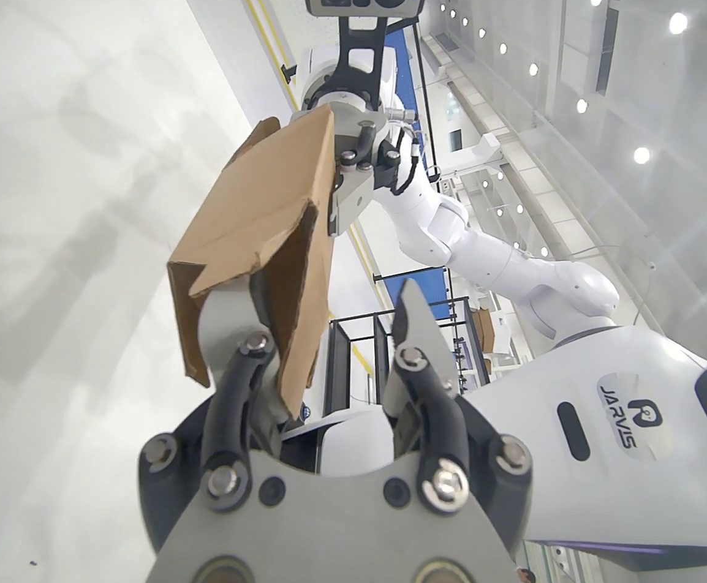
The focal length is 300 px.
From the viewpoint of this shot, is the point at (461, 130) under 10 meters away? yes
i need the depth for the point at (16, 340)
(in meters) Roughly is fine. ~0.16 meters
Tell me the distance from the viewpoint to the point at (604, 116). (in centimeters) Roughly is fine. ~359 centimeters
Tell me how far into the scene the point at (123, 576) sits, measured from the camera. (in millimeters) ~191 millimeters
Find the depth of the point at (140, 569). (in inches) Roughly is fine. ~8 inches
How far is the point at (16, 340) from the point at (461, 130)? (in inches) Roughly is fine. ~263 inches
